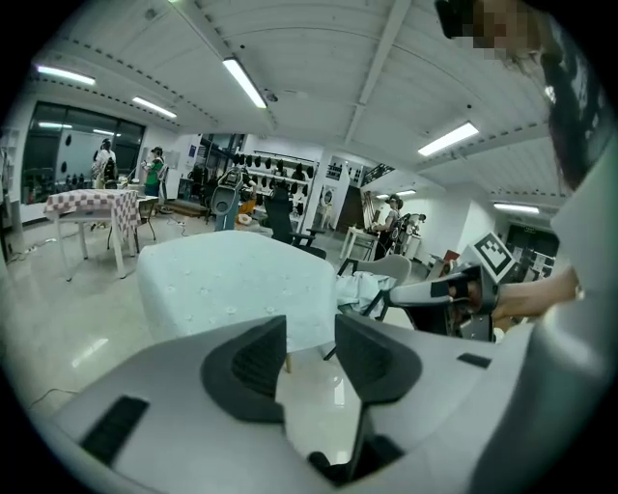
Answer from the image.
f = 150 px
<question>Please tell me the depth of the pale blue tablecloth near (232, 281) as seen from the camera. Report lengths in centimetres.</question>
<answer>That's 34.9 centimetres.</answer>
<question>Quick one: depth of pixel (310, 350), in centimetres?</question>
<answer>92.5 centimetres.</answer>
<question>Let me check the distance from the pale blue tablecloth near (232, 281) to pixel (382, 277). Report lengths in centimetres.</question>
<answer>I get 104.7 centimetres.</answer>
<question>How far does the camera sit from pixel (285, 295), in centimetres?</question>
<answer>It's about 36.0 centimetres away.</answer>
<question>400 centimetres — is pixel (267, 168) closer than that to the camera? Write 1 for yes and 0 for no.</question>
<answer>1</answer>
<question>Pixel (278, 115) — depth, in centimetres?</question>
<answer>It's about 271.4 centimetres away.</answer>
